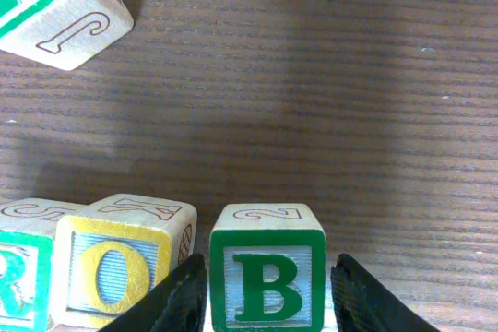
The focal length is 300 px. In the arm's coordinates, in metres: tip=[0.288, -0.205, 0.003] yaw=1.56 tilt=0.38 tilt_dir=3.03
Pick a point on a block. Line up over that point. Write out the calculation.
Block: at (267, 241)
Spot straight below the gripper: (263, 272)
Offset right in the image ≈ 0.000 m
Offset up in the image ≈ 0.016 m
Image right, in the arm's axes = (cos(yaw), sin(yaw)) = (cos(1.56), sin(1.56)) = (0.011, 1.000)
Image up, in the arm's axes = (-sin(yaw), cos(yaw)) = (-1.000, 0.011)
Move = offset right × image right + offset up × image up = 0.000 × (0.011, 1.000) + 0.016 × (-1.000, 0.011) = (-0.016, 0.000) m
Target = tip + move = (0.288, -0.205) + (-0.016, 0.000) = (0.272, -0.205) m
Distance to move = √((-0.016)² + 0.000²) = 0.016 m
Lined up already (within 0.02 m)? 0.016 < 0.02, so yes
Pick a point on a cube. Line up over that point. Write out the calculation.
Cube: at (11, 227)
Spot straight below the gripper: (263, 272)
Offset right in the image ≈ -0.067 m
Offset up in the image ≈ 0.018 m
Image right, in the arm's axes = (cos(yaw), sin(yaw)) = (cos(1.56), sin(1.56)) = (0.011, 1.000)
Image up, in the arm's axes = (-sin(yaw), cos(yaw)) = (-1.000, 0.011)
Move = offset right × image right + offset up × image up = -0.067 × (0.011, 1.000) + 0.018 × (-1.000, 0.011) = (-0.019, -0.067) m
Target = tip + move = (0.288, -0.205) + (-0.019, -0.067) = (0.269, -0.272) m
Distance to move = √((-0.019)² + (-0.067)²) = 0.070 m
Lined up already (within 0.02 m)? 0.070 ≥ 0.02, so no
